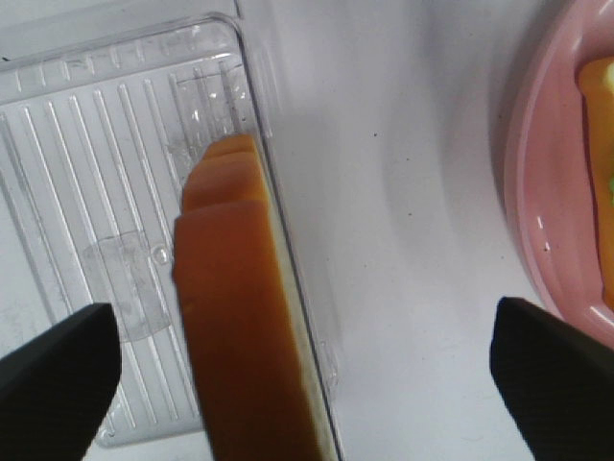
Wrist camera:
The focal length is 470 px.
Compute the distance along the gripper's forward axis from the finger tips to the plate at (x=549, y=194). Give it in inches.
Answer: 3.6
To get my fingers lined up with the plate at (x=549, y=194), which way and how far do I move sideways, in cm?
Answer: 10.7 to the right
